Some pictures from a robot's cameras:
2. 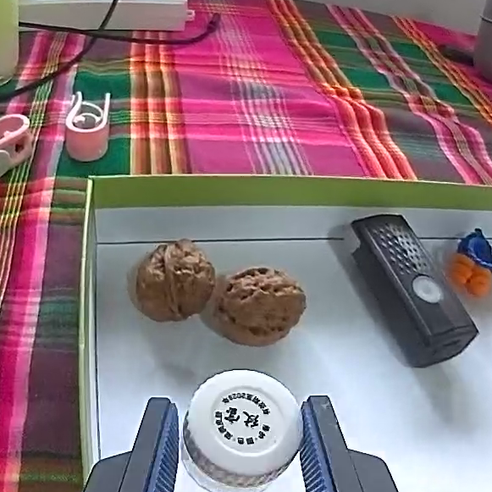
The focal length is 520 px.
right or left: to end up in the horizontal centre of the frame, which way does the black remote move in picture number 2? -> Left
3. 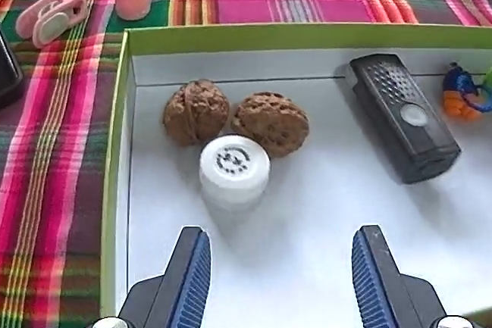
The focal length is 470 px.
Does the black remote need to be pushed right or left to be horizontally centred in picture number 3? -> Left
